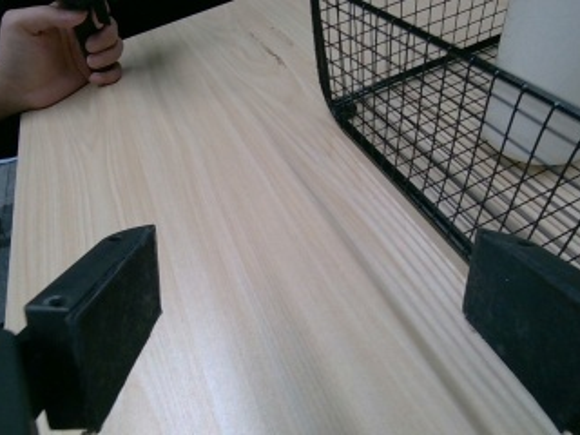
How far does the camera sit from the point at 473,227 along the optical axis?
230 mm

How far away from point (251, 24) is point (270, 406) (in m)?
0.424

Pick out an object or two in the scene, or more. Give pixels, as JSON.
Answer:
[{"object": "basket", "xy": [434, 127]}]

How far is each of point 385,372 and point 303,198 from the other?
122 mm

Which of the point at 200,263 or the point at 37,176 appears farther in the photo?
the point at 37,176

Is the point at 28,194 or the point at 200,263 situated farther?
the point at 28,194

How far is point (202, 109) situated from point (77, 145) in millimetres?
118

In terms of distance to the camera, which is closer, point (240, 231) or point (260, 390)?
point (260, 390)

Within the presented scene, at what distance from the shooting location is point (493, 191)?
0.245 metres

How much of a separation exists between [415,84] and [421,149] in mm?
82

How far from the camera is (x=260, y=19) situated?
468 millimetres

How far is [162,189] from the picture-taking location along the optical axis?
293mm

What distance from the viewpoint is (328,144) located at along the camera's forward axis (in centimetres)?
29.8

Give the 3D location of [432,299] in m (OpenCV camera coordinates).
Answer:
(0.073, 0.043, 0.207)

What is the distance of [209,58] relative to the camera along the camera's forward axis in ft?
1.380

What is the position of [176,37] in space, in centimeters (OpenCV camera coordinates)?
(-13.8, -21.9, 47.2)

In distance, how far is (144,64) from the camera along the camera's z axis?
43.6 cm

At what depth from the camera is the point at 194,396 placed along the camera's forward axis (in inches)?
7.50
